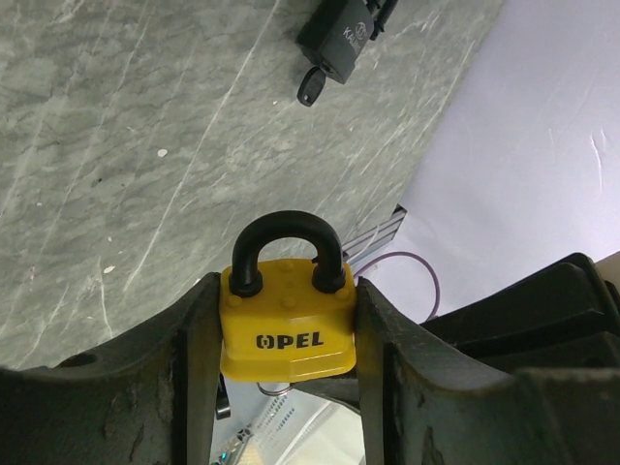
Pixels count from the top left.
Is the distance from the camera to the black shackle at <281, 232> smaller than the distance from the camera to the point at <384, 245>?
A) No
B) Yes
B
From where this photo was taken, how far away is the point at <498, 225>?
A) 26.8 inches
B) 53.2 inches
A
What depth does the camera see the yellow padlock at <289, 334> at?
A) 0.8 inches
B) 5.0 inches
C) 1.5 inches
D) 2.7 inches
B
